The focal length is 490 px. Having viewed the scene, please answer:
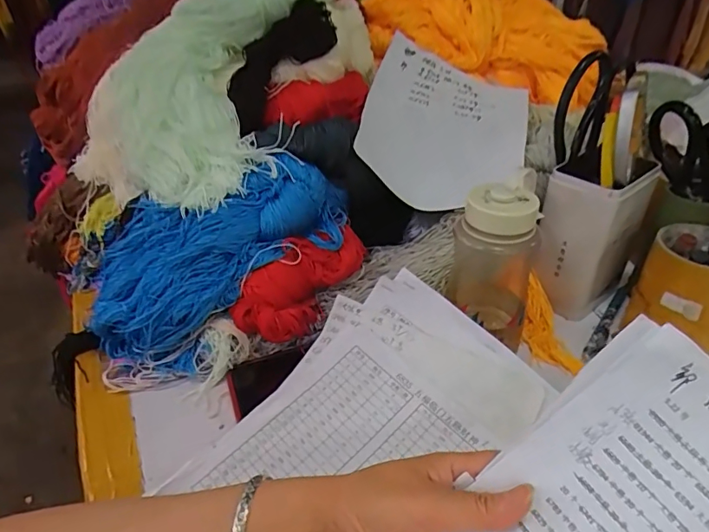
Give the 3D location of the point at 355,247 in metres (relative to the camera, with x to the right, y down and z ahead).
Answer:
(0.001, -0.020, 0.525)

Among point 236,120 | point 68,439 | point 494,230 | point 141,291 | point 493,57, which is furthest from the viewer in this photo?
point 68,439

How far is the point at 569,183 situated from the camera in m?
0.498

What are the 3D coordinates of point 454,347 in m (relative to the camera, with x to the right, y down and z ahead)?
(0.092, 0.076, 0.453)

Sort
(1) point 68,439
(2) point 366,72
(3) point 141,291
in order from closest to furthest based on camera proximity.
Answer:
(3) point 141,291, (2) point 366,72, (1) point 68,439

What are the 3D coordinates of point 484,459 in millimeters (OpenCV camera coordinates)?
(83, 124, 314)

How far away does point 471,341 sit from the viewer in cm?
45.1

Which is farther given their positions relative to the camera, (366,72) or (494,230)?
(366,72)

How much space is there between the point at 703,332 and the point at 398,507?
0.358 metres

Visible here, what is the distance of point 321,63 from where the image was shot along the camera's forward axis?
1.945 feet

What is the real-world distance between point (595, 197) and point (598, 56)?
0.469 ft

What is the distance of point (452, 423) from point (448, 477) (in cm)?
11.5

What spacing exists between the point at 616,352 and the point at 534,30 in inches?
23.41

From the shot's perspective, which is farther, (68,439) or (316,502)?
(68,439)

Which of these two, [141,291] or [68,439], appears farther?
[68,439]

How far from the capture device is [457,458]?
1.046 feet

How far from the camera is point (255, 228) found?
0.489 metres

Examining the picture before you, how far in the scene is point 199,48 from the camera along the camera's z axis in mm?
565

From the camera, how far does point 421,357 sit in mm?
456

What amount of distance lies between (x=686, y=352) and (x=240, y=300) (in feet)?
1.173

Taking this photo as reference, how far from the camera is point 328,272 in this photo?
50.5 centimetres

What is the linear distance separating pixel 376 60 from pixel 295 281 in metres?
0.374

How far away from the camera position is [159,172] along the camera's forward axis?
489 mm
